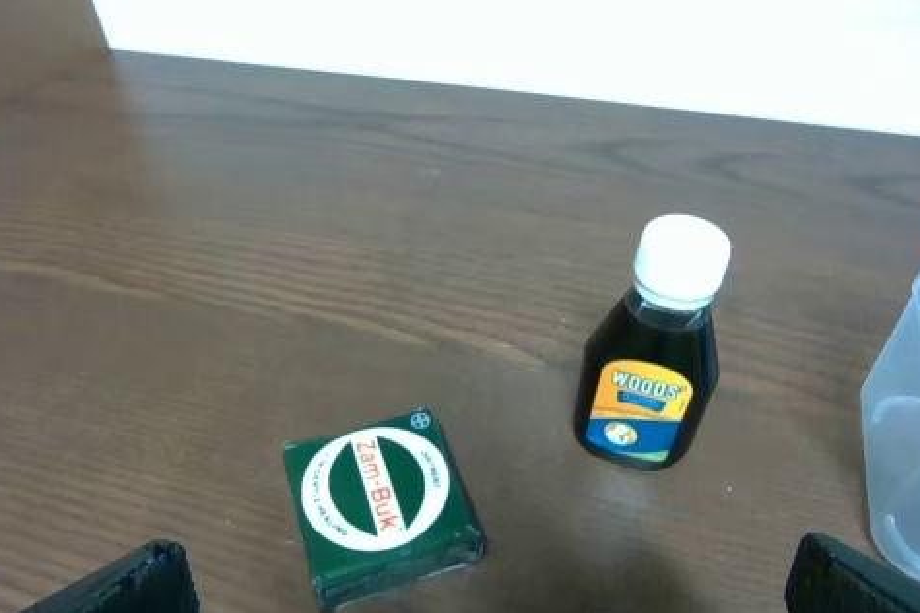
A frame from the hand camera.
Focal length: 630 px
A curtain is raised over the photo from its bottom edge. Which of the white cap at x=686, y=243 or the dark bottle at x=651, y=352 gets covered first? the dark bottle
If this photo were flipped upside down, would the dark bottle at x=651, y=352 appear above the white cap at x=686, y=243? yes
